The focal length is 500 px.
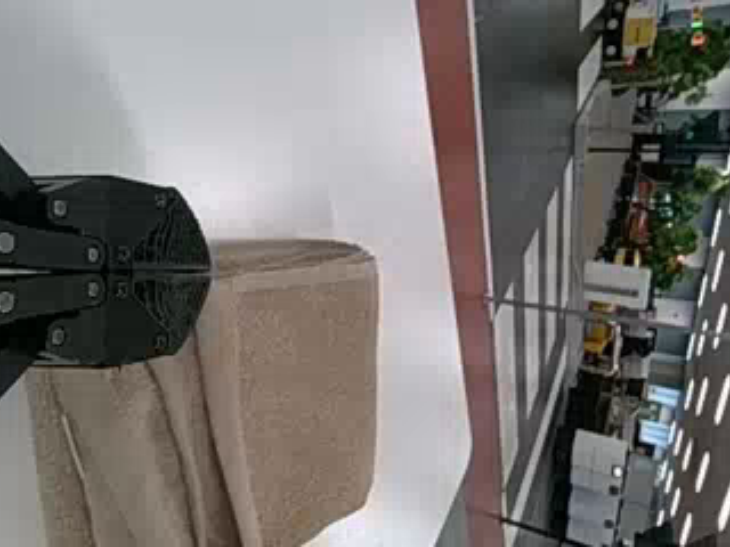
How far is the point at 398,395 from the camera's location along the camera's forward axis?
0.531 metres

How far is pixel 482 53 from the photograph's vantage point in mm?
3096

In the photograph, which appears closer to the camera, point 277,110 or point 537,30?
point 277,110

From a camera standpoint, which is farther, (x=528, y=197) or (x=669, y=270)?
(x=669, y=270)

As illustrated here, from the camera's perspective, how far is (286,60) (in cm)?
33.0

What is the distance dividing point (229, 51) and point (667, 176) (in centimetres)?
1261.1

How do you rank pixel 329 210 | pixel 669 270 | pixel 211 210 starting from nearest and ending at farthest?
pixel 211 210, pixel 329 210, pixel 669 270

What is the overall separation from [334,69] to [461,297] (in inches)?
125.48

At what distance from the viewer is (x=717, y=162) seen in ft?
34.157

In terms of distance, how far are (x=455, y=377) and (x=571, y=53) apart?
589.9cm

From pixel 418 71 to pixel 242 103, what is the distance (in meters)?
0.224

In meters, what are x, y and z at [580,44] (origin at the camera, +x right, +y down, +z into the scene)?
(2.597, -2.765, 5.851)

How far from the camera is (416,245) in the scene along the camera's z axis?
51.9cm

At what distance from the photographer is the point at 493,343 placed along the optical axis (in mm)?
3998

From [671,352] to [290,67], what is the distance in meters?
12.077

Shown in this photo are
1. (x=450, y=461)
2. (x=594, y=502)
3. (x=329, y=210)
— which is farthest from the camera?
(x=594, y=502)

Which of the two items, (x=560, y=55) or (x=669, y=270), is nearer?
(x=560, y=55)

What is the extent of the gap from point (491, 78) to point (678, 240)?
8.768 meters

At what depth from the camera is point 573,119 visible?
6.030 meters

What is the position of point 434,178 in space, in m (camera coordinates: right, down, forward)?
(0.075, -0.102, 0.531)

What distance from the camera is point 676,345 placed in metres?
10.246

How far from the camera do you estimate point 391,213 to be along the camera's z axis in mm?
466

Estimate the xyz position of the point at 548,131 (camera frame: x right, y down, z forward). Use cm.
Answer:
(183.9, -142.9, 489.4)
